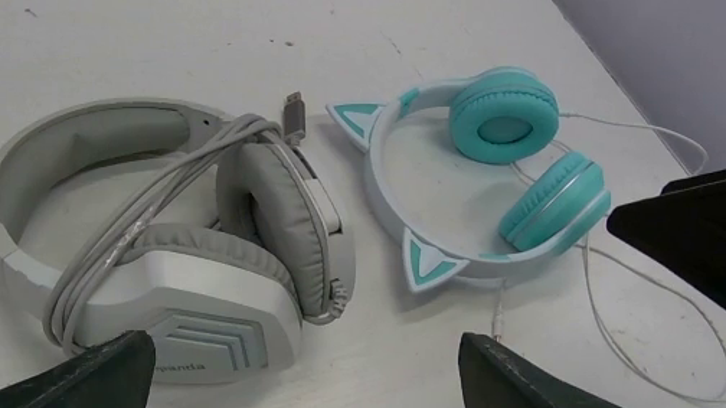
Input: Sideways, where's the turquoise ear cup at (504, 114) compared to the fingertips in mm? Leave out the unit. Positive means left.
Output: -150
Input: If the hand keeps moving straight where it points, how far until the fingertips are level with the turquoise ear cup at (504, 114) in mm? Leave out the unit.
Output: 314
